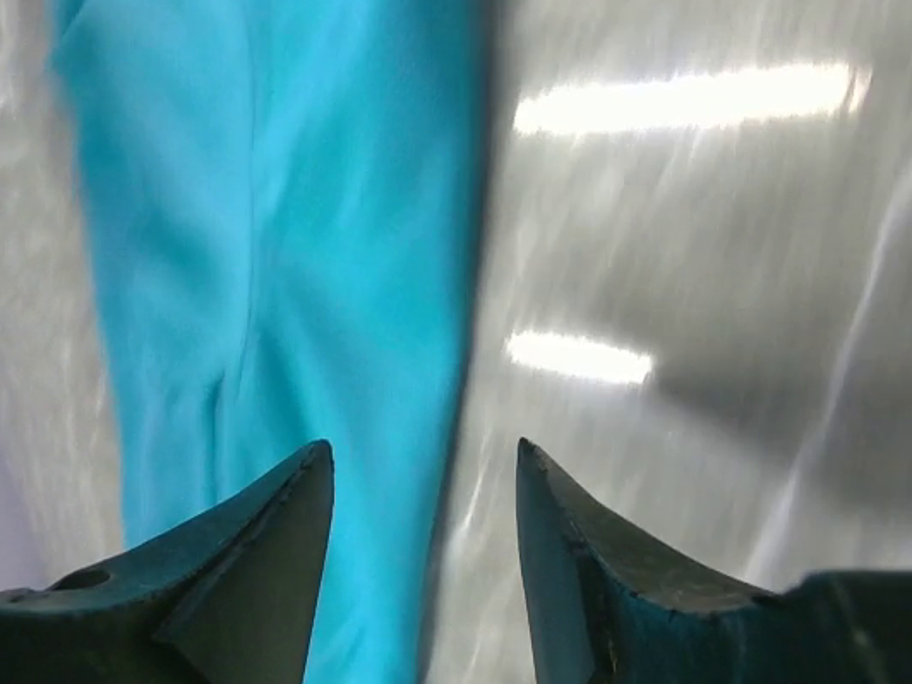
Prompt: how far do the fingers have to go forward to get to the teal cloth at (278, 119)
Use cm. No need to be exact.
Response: Around 9 cm to go.

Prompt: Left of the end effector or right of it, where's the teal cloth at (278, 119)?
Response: The teal cloth at (278, 119)? left.

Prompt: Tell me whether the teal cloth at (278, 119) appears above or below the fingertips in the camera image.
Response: In the camera image, the teal cloth at (278, 119) is above the fingertips.

